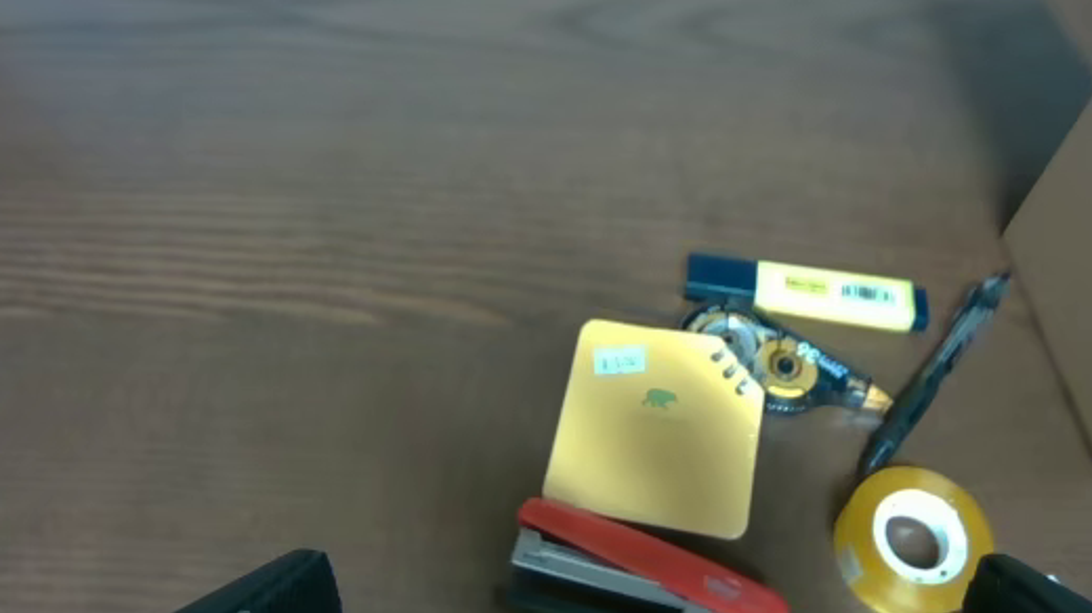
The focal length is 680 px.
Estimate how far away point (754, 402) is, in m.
0.272
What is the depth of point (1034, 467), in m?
0.290
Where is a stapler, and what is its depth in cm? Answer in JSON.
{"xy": [614, 582], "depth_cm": 24.1}
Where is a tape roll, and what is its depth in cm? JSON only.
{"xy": [908, 506], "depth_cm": 26.2}
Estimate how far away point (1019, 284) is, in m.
0.344
